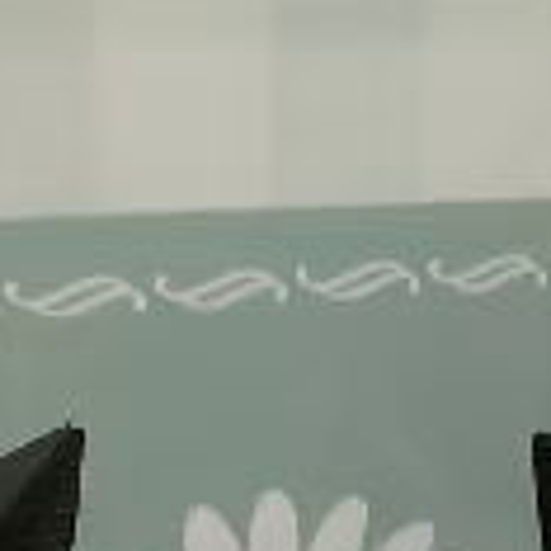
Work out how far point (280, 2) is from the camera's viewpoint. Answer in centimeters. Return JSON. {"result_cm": 26.4}
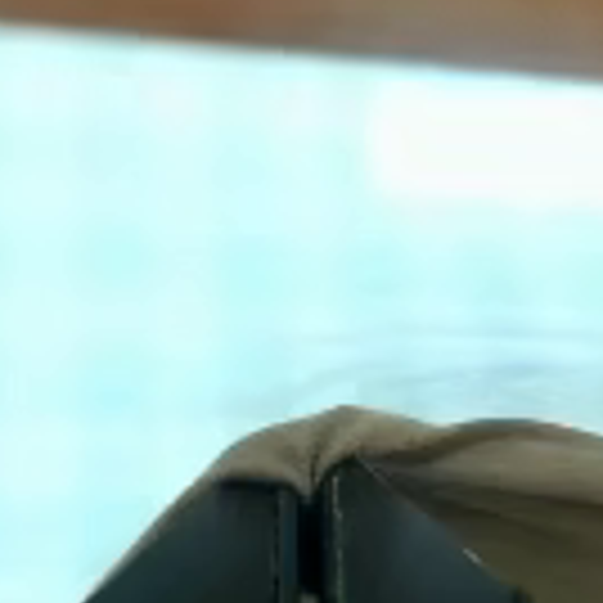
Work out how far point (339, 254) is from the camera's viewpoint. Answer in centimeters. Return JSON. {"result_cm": 62.2}
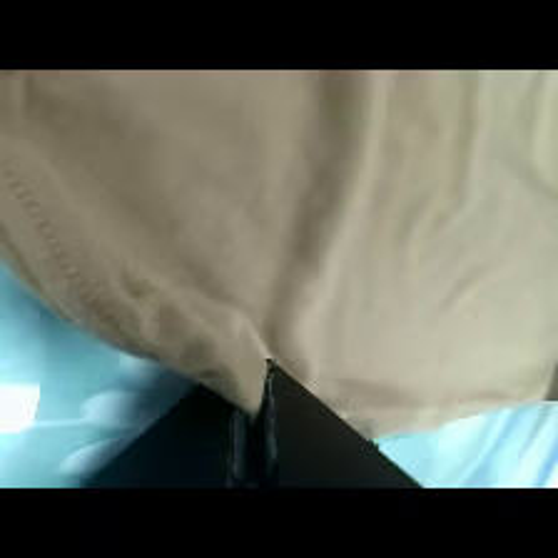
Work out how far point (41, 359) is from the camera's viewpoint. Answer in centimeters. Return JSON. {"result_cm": 17.4}
